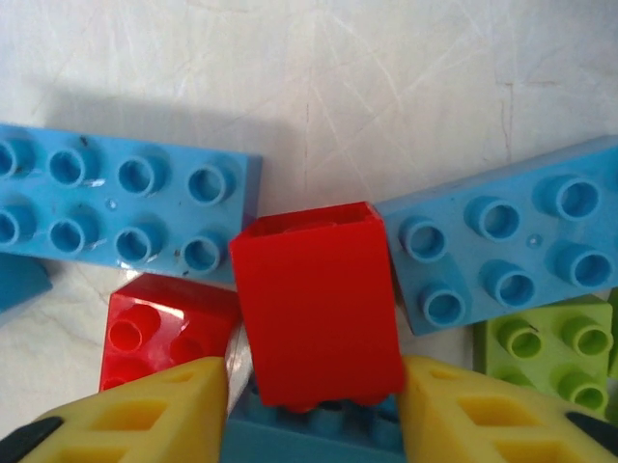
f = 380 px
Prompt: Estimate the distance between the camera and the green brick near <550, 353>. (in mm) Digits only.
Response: 100

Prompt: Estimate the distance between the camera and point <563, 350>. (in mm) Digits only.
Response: 100

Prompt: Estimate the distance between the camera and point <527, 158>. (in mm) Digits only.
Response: 100

